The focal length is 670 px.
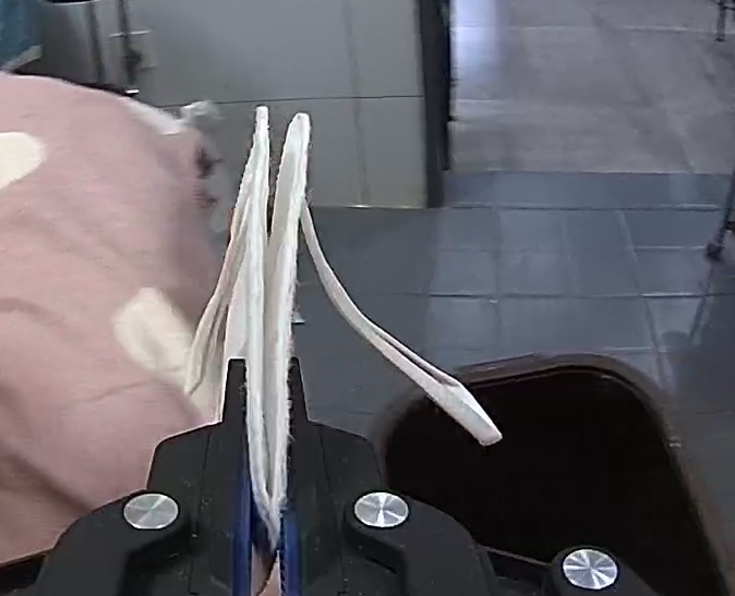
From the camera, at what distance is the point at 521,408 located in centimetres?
48.8

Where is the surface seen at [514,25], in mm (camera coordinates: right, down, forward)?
(705, -1220, 2851)

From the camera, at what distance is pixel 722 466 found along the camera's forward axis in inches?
37.72

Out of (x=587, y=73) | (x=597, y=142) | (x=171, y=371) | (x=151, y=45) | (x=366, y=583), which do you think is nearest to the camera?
(x=366, y=583)

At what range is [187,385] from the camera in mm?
250

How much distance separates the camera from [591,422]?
1.594ft

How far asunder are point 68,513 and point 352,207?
1.407 meters

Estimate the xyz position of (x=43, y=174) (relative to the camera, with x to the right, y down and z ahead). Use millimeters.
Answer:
(-185, -68, 347)

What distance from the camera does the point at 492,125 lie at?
2.123 m

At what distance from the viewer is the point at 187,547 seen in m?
0.078

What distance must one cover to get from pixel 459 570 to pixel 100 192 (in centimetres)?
32.2

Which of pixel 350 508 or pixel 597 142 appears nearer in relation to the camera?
pixel 350 508

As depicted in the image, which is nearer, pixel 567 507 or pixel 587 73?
pixel 567 507

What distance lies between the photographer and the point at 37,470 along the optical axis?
0.197m

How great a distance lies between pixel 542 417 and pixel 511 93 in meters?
2.012

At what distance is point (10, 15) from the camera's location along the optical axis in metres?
0.999

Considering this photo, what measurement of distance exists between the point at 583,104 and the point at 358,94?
118.3cm

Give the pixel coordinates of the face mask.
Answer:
(275, 253)
